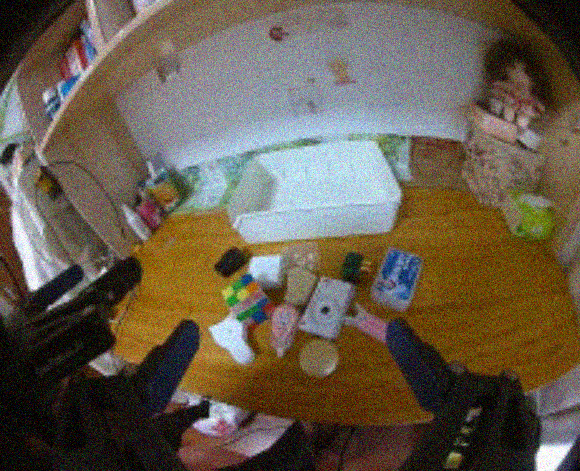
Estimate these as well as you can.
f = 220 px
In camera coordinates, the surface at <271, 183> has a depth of five hundred seventy-seven millimetres.
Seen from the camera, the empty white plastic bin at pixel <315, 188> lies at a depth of five hundred twenty-three millimetres.
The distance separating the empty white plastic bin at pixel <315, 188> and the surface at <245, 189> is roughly one hundred sixty-seven millimetres.
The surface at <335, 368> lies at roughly two hundred sixty-three millimetres from the camera.
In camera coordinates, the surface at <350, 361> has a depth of two hundred seventy-two millimetres.
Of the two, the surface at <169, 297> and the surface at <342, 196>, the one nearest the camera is the surface at <169, 297>.
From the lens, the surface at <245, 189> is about four hundred eighty-one millimetres away.
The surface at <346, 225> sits three hundred seventy-eight millimetres from the camera.
